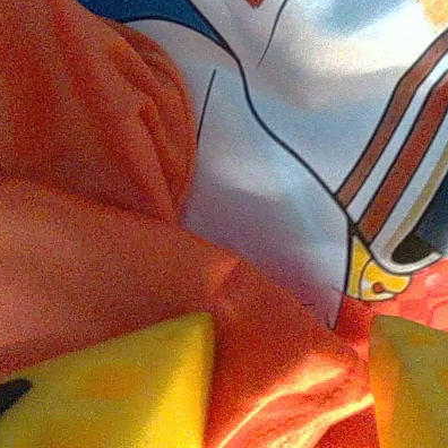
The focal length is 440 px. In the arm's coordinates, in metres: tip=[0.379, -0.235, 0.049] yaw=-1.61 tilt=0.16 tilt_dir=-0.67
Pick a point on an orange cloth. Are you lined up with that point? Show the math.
Orange cloth: pixel (60, 128)
Where the gripper would land: (291, 337)
Gap right in the picture ≈ -0.044 m
Gap up in the picture ≈ 0.043 m
Picture right, in the arm's axes = (cos(yaw), sin(yaw)) = (cos(-1.61), sin(-1.61)) = (-0.039, -0.999)
Picture up, in the arm's axes = (-sin(yaw), cos(yaw)) = (0.999, -0.039)
Move = gap right × picture right + gap up × picture up = -0.044 × (-0.039, -0.999) + 0.043 × (0.999, -0.039) = (0.045, 0.042) m
Target = tip + move = (0.379, -0.235) + (0.045, 0.042) = (0.424, -0.193) m
Length of the move = √(0.045² + 0.042²) = 0.062 m
Lined up (within 0.02 m)? 0.062 ≥ 0.02, so no
